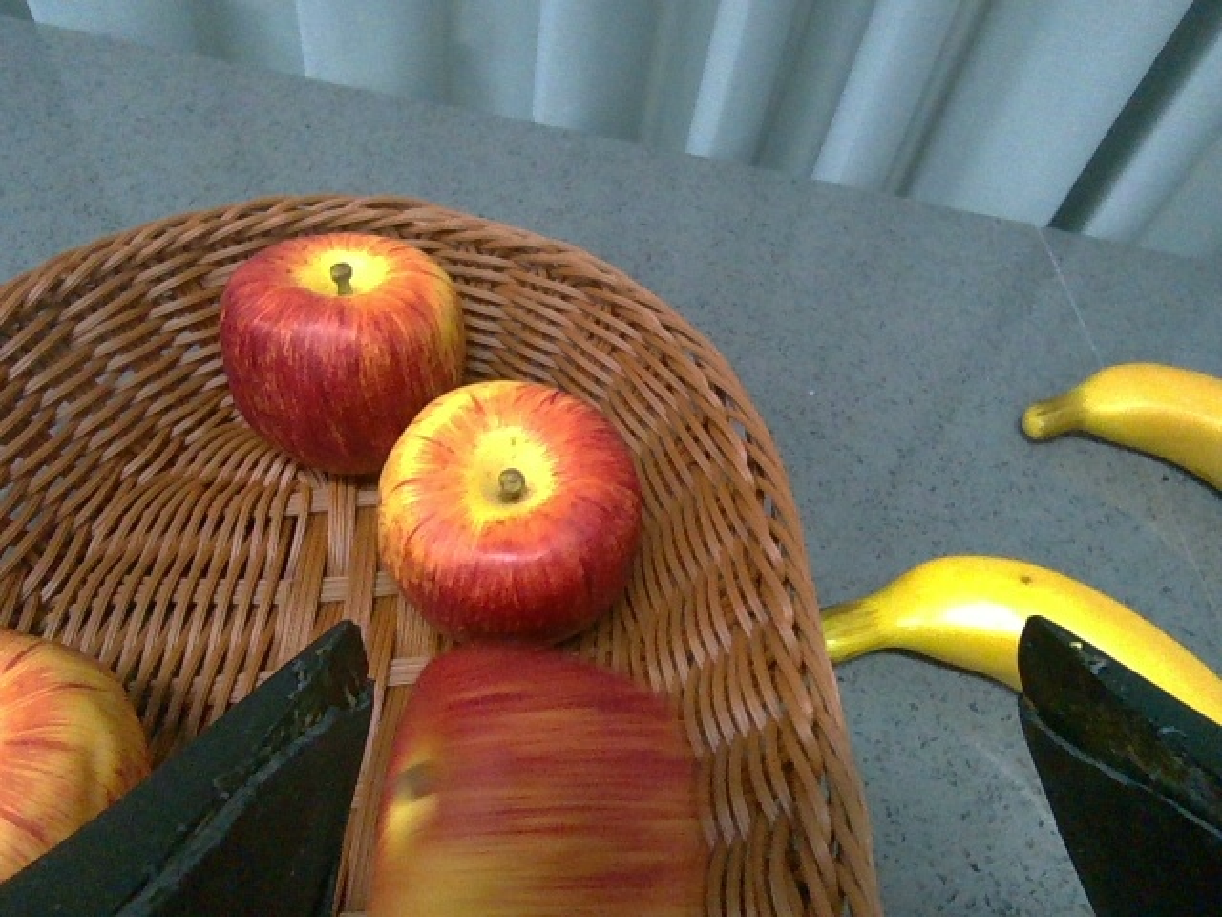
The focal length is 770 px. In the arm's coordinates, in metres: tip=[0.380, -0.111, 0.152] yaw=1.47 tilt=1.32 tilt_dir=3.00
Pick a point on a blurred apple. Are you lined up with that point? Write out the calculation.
Blurred apple: pixel (537, 791)
Going straight down, the gripper lands at: (555, 910)
Gap right in the image ≈ -0.012 m
Gap up in the image ≈ 0.005 m
Image right, in the arm's axes = (cos(yaw), sin(yaw)) = (cos(1.47), sin(1.47)) = (0.101, 0.995)
Image up, in the arm's axes = (-sin(yaw), cos(yaw)) = (-0.995, 0.101)
Move = gap right × image right + gap up × image up = -0.012 × (0.101, 0.995) + 0.005 × (-0.995, 0.101) = (-0.006, -0.011) m
New position = tip + move = (0.380, -0.111) + (-0.006, -0.011) = (0.374, -0.122) m
Distance to move = √((-0.006)² + (-0.011)²) = 0.013 m
Lined up (within 0.02 m)? 0.013 < 0.02, so yes
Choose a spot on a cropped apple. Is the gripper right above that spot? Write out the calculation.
Cropped apple: pixel (58, 747)
Going straight down, the gripper lands at: (555, 910)
Gap right in the image ≈ -0.098 m
Gap up in the image ≈ 0.004 m
Image right, in the arm's axes = (cos(yaw), sin(yaw)) = (cos(1.47), sin(1.47)) = (0.101, 0.995)
Image up, in the arm's axes = (-sin(yaw), cos(yaw)) = (-0.995, 0.101)
Move = gap right × image right + gap up × image up = -0.098 × (0.101, 0.995) + 0.004 × (-0.995, 0.101) = (-0.014, -0.097) m
New position = tip + move = (0.380, -0.111) + (-0.014, -0.097) = (0.366, -0.208) m
Distance to move = √((-0.014)² + (-0.097)²) = 0.098 m
Lined up (within 0.02 m)? 0.098 ≥ 0.02, so no
